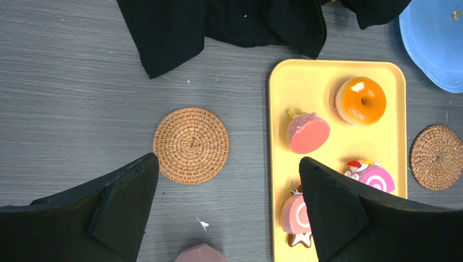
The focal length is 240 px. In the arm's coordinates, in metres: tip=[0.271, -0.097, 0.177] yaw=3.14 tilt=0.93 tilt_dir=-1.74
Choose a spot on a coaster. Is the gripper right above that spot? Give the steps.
Coaster: at (190, 141)
Spot straight below the gripper: (202, 151)
Error right in the picture ≈ -0.015 m
Error up in the picture ≈ 0.013 m
Picture right, in the arm's axes = (cos(yaw), sin(yaw)) = (cos(3.14), sin(3.14)) = (-1.000, 0.002)
Picture up, in the arm's axes = (-sin(yaw), cos(yaw)) = (-0.002, -1.000)
Move = error right · picture right + error up · picture up = -0.015 · (-1.000, 0.002) + 0.013 · (-0.002, -1.000) = (0.015, -0.013) m
New position = tip + move = (0.271, -0.097) + (0.015, -0.013) = (0.286, -0.110) m
Distance to move = √(0.015² + (-0.013)²) = 0.01985 m
Lined up (within 0.02 m)? 0.01985 < 0.02, so yes
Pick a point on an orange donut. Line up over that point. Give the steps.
Orange donut: at (361, 97)
Spot straight below the gripper: (202, 151)
Error right in the picture ≈ 0.211 m
Error up in the picture ≈ 0.071 m
Picture right, in the arm's axes = (cos(yaw), sin(yaw)) = (cos(3.14), sin(3.14)) = (-1.000, 0.002)
Picture up, in the arm's axes = (-sin(yaw), cos(yaw)) = (-0.002, -1.000)
Move = error right · picture right + error up · picture up = 0.211 · (-1.000, 0.002) + 0.071 · (-0.002, -1.000) = (-0.211, -0.071) m
New position = tip + move = (0.271, -0.097) + (-0.211, -0.071) = (0.060, -0.168) m
Distance to move = √((-0.211)² + (-0.071)²) = 0.223 m
Already lined up (within 0.02 m)? 0.223 ≥ 0.02, so no
